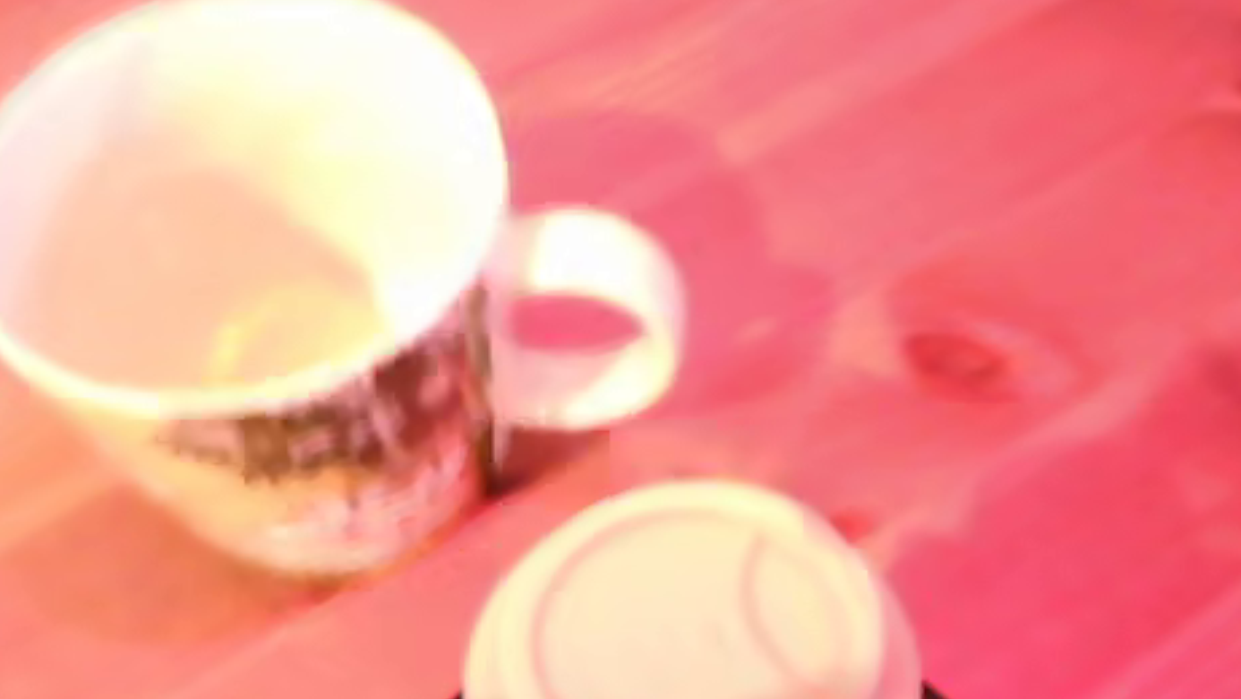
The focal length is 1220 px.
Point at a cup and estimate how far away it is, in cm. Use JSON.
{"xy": [240, 243], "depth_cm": 24.3}
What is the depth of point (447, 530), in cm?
23.8
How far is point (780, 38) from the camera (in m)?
0.312
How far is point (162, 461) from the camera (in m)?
0.186
